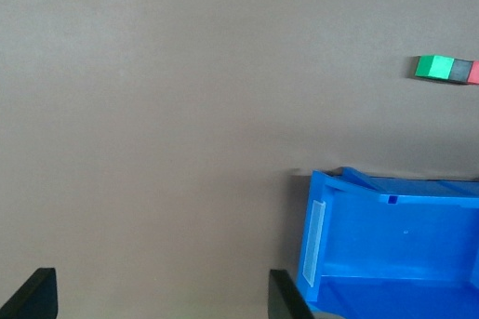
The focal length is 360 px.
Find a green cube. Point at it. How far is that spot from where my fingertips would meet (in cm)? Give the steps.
Where the fingertips would meet: pixel (163, 292), depth ≈ 16.4 cm
Green cube: pixel (434, 66), depth ≈ 56.6 cm
Forward = object depth − fingertip depth = 56.6 − 16.4 = 40.2 cm
Right of the fingertips ≈ 40.5 cm
Down from the fingertips ≈ -20.5 cm
Straight-line distance = √(forward² + right² + down²) = √(40.2² + 40.5² + (-20.5)²) = 60.6 cm
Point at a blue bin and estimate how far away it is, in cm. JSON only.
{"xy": [391, 263], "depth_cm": 67.4}
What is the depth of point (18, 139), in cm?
62.6
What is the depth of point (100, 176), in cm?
63.9
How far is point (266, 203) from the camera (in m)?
0.648
